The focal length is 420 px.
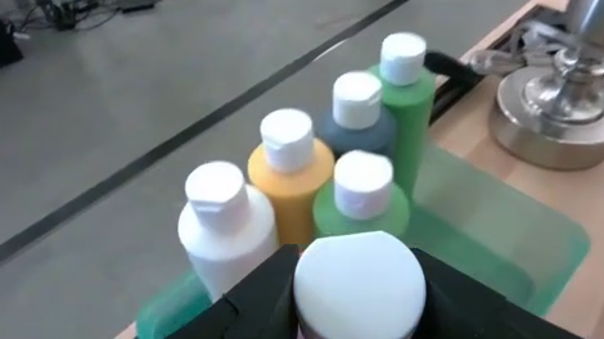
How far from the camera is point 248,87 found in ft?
6.51

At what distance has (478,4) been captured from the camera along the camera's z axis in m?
2.36

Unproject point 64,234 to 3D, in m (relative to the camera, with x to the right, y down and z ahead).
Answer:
(-0.834, 0.230, 1.470)

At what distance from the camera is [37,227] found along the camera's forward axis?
1495mm

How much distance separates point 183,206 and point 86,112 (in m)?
0.79

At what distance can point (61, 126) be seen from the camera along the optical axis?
73.82 inches

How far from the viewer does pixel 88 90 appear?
2048mm

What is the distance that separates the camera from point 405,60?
0.872 feet

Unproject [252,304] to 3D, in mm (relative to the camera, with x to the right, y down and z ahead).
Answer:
(-9, 24, 72)

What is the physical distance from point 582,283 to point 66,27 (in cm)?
284.9

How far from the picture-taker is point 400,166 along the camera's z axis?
0.31 m

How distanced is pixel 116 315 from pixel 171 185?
20.39 inches

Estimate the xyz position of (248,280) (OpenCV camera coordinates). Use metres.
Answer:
(-0.011, 0.022, 0.083)

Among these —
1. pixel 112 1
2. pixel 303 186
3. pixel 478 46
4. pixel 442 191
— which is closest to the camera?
pixel 303 186

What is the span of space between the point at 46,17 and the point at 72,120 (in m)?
1.07

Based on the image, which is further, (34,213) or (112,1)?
(112,1)

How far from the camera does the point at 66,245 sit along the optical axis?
1.44 meters

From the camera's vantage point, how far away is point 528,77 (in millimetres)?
448

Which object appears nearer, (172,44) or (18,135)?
(18,135)

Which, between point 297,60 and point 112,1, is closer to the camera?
point 297,60

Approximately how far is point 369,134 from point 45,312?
1.40m

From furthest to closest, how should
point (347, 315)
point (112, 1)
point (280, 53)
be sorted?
point (112, 1)
point (280, 53)
point (347, 315)

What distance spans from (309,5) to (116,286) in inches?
74.32
